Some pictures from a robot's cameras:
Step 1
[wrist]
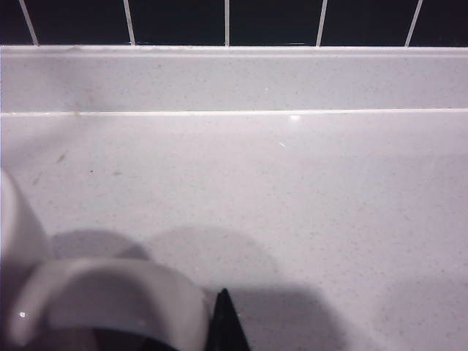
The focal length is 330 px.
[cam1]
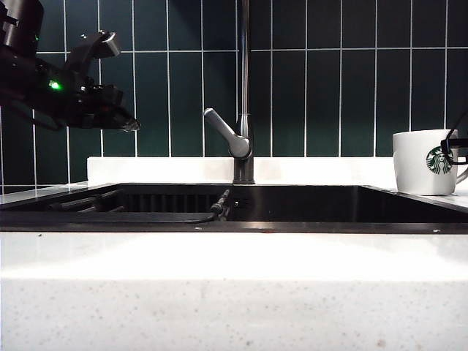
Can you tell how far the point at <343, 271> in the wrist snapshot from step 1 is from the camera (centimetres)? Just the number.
17.6
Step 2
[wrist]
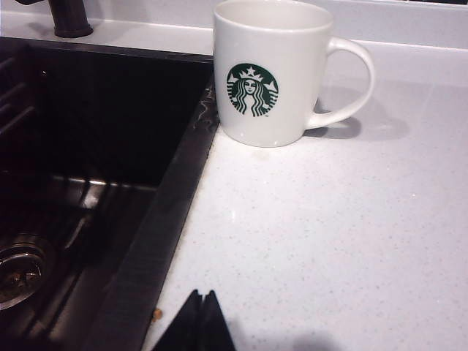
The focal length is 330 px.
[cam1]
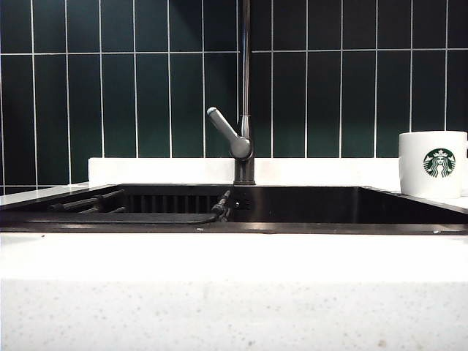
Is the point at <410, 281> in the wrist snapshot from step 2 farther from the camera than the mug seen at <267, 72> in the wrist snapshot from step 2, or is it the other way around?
mug seen at <267, 72> in the wrist snapshot from step 2
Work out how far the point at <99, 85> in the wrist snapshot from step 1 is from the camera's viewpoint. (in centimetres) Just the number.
27.9
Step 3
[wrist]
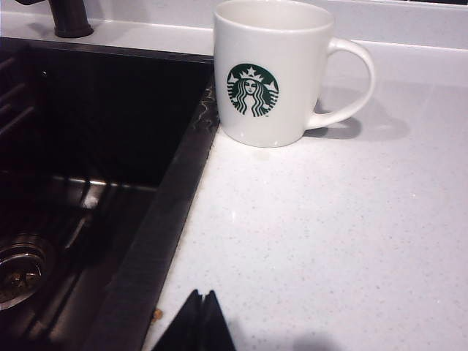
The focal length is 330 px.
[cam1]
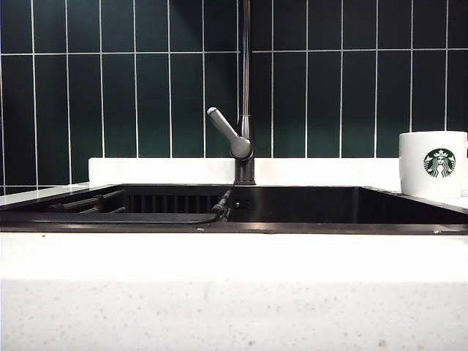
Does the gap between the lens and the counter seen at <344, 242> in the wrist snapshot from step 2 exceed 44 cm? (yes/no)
No
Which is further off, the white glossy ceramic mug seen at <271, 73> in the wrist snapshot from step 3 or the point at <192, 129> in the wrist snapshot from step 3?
point at <192, 129> in the wrist snapshot from step 3
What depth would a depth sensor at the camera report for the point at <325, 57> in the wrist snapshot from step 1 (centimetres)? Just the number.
27.7
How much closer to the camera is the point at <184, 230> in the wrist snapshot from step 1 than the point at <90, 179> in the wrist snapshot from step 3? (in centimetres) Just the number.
32.3
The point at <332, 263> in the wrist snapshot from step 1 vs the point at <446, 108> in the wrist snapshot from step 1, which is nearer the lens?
point at <332, 263> in the wrist snapshot from step 1
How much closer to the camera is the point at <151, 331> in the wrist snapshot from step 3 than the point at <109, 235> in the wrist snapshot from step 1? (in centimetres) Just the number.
4.0
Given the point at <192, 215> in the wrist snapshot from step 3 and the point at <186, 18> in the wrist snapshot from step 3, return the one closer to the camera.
point at <192, 215> in the wrist snapshot from step 3
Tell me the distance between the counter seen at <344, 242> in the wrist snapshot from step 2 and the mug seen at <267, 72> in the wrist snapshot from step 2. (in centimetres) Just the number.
12.0
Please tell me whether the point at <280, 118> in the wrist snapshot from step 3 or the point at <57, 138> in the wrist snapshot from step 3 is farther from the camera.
point at <57, 138> in the wrist snapshot from step 3
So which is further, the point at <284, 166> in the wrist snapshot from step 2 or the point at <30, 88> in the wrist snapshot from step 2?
point at <30, 88> in the wrist snapshot from step 2
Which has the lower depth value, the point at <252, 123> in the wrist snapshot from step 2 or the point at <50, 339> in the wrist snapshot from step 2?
point at <252, 123> in the wrist snapshot from step 2
